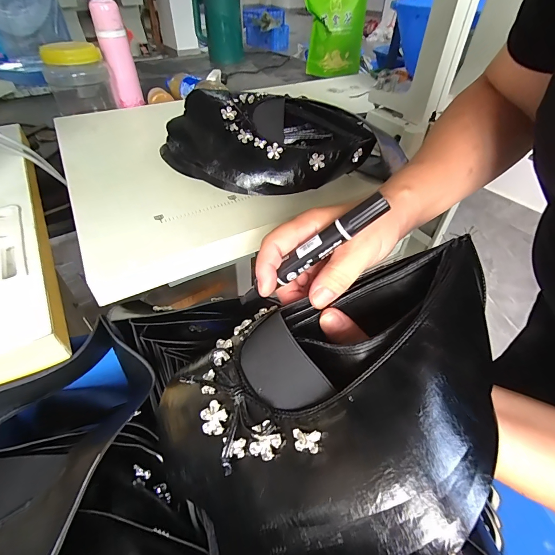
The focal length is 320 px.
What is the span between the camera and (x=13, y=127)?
561mm

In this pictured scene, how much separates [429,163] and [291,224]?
0.134 m

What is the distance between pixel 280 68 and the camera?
3.851 ft

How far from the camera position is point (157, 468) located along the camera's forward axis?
0.919 feet

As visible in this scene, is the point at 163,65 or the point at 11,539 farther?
the point at 163,65

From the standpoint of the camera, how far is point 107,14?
658mm

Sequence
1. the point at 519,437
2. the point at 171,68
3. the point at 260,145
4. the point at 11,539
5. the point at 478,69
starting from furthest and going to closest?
1. the point at 171,68
2. the point at 478,69
3. the point at 260,145
4. the point at 11,539
5. the point at 519,437

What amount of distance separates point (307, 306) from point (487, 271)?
1379mm

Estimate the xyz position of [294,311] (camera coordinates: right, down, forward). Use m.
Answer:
(0.013, 0.025, 0.246)

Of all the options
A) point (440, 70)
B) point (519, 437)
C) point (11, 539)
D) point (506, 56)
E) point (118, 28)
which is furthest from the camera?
point (118, 28)

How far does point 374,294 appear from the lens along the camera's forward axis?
0.237 meters

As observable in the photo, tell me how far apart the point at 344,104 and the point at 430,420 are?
76.2 cm

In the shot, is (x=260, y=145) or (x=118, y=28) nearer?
(x=260, y=145)

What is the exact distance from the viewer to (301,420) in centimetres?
19.4

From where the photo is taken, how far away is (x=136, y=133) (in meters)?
0.614

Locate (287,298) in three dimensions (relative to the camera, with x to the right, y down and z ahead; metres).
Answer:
(0.009, 0.016, 0.257)

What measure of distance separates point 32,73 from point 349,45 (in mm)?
952

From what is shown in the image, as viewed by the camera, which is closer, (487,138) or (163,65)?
(487,138)

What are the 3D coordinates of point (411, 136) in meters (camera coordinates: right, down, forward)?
(0.213, -0.224, 0.499)

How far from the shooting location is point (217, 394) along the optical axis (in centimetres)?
22.3

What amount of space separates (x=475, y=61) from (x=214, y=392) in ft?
2.246

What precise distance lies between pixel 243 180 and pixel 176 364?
0.797ft

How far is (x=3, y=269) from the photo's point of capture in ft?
1.071
